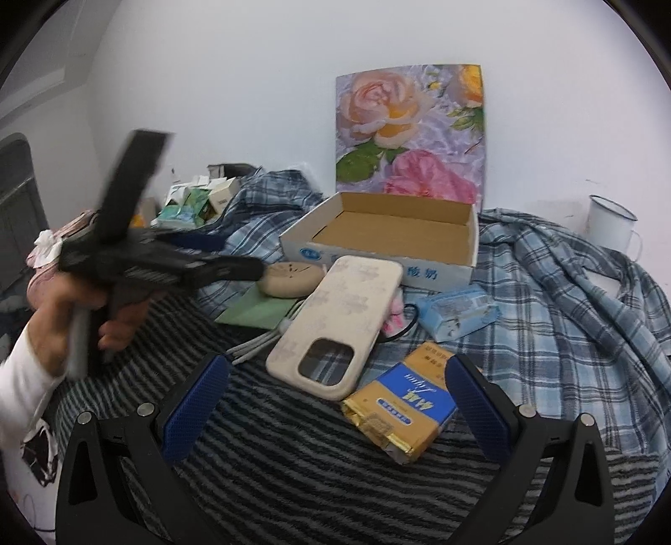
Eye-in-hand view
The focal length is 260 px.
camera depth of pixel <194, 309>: 0.246 m
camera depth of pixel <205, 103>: 0.624 m
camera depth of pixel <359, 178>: 0.481 m
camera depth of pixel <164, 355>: 0.191 m
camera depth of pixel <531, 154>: 0.329 m
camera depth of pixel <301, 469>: 0.120 m
